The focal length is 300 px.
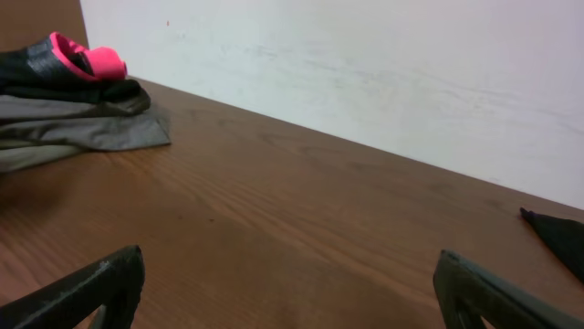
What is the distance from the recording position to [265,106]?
70.7 cm

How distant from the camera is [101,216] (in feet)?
1.169

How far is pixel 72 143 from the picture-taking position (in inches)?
17.89

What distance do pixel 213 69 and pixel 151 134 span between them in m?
0.283

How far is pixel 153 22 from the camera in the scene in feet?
2.517

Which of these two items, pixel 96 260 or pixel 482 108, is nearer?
pixel 96 260

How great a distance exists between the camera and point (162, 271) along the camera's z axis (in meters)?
0.298

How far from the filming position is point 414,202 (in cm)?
46.1

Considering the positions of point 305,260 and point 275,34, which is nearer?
point 305,260

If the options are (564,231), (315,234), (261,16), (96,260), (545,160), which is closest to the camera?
(96,260)

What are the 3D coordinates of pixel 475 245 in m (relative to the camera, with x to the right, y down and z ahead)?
(0.247, 0.109, 0.388)

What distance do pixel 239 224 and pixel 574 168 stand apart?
0.546 m

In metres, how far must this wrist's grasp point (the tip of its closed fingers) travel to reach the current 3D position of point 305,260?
0.251

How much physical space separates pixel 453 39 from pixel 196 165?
1.550 feet

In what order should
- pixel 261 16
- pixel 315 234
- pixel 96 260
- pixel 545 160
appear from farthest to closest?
pixel 261 16 → pixel 545 160 → pixel 315 234 → pixel 96 260

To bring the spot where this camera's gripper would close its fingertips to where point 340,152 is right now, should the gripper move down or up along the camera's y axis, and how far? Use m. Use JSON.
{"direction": "up", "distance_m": 0.056}

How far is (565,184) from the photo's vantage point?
1.625 ft

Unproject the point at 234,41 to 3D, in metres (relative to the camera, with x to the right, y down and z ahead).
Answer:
(-0.125, -0.279, 0.679)

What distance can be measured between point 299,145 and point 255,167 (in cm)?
12.9

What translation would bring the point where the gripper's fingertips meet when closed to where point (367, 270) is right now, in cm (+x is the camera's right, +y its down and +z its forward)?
(8.7, 8.5, 23.4)

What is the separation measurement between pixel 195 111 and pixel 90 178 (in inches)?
12.24

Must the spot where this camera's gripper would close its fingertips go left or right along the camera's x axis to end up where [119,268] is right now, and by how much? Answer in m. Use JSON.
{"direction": "left", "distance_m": 0.048}

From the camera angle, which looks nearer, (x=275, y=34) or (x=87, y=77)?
(x=87, y=77)

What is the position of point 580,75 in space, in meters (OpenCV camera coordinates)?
(0.432, -0.129, 0.435)

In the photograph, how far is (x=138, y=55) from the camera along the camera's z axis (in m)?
0.839

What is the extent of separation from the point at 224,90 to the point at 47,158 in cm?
40.7

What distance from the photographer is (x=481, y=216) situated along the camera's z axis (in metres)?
0.449
